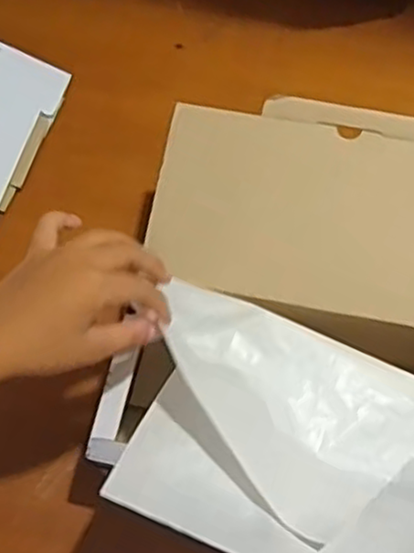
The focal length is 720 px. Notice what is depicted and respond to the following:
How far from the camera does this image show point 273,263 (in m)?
0.554

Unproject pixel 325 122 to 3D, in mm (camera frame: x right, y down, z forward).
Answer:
(93, -120, 579)

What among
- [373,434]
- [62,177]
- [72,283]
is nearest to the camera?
[72,283]

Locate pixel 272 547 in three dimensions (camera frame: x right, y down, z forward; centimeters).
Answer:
(4.2, 17.1, 44.4)

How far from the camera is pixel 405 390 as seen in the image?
1.688 feet

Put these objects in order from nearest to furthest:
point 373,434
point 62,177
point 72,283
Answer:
1. point 72,283
2. point 373,434
3. point 62,177

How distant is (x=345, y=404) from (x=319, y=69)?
403 millimetres

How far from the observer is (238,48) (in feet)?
2.567

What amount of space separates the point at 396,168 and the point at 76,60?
0.374m

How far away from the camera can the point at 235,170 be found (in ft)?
1.888

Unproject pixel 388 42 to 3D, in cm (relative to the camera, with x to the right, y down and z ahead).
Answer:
(19.0, -24.2, 77.9)

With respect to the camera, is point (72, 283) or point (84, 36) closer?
point (72, 283)

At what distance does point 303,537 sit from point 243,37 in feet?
1.764

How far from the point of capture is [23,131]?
0.722 meters

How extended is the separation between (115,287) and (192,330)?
0.301 feet

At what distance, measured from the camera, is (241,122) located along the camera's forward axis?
582mm

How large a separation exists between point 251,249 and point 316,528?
0.705ft

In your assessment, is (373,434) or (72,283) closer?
(72,283)

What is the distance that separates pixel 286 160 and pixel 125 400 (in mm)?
224

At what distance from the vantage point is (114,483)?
17.82 inches

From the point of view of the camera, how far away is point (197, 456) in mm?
478

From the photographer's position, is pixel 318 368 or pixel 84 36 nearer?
pixel 318 368

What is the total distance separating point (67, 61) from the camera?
2.508ft
